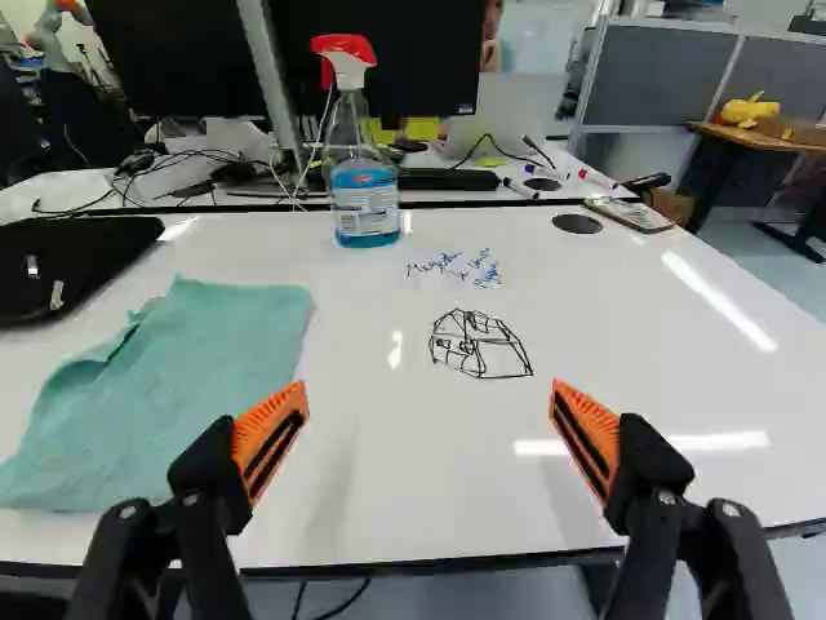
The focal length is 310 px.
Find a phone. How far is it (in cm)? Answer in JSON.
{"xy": [629, 215], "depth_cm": 59.5}
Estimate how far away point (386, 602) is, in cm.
67.6
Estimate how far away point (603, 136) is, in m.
1.880
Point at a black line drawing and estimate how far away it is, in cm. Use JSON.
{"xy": [480, 346], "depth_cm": 33.8}
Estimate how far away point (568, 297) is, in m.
0.408
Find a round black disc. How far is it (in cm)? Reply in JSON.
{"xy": [577, 224], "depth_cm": 58.4}
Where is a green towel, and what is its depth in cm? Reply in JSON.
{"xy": [195, 375], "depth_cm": 28.0}
